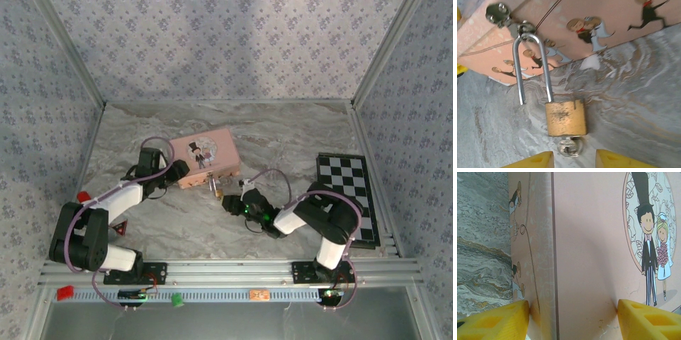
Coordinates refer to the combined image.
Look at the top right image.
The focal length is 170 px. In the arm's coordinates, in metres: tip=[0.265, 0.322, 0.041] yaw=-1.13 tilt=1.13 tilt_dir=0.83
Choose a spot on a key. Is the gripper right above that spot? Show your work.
Key: at (567, 147)
Going straight down, the gripper lands at: (597, 163)
Error right in the picture: about -0.024 m
Error up in the picture: about 0.013 m
Picture right, in the arm's axes = (cos(yaw), sin(yaw)) = (cos(-1.13), sin(-1.13)) = (0.427, -0.904)
Picture up, in the arm's axes = (-sin(yaw), cos(yaw)) = (0.904, 0.427)
Move = error right * picture right + error up * picture up = -0.024 * (0.427, -0.904) + 0.013 * (0.904, 0.427) = (0.002, 0.027) m
New position = tip + move = (0.265, 0.322) + (0.002, 0.027) = (0.267, 0.349) m
Distance to move = sqrt(0.002^2 + 0.027^2) = 0.027 m
Lined up (within 0.02 m)? 0.027 >= 0.02, so no
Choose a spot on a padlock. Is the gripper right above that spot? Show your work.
Padlock: at (565, 117)
Going straight down, the gripper lands at: (597, 163)
Error right in the picture: about -0.010 m
Error up in the picture: about 0.029 m
Picture right, in the arm's axes = (cos(yaw), sin(yaw)) = (cos(-1.13), sin(-1.13)) = (0.427, -0.904)
Picture up, in the arm's axes = (-sin(yaw), cos(yaw)) = (0.904, 0.427)
Move = error right * picture right + error up * picture up = -0.010 * (0.427, -0.904) + 0.029 * (0.904, 0.427) = (0.022, 0.021) m
New position = tip + move = (0.265, 0.322) + (0.022, 0.021) = (0.287, 0.343) m
Distance to move = sqrt(0.022^2 + 0.021^2) = 0.030 m
Lined up (within 0.02 m)? 0.030 >= 0.02, so no
